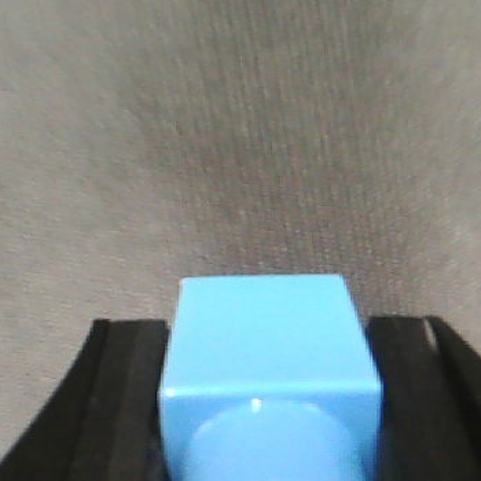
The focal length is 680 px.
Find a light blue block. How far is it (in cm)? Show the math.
Location: (270, 395)
Opposite edges: (159, 403), (379, 407)
Apparent span = sqrt((379 - 159)**2 + (407 - 403)**2) = 220 px
Real span ~ 2.7 cm
Depth = focal length * real span / apparent span = 680 * 2.7 / 220 = 8.3 cm
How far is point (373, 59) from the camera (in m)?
0.179
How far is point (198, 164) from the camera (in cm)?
18.4
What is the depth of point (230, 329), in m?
0.096
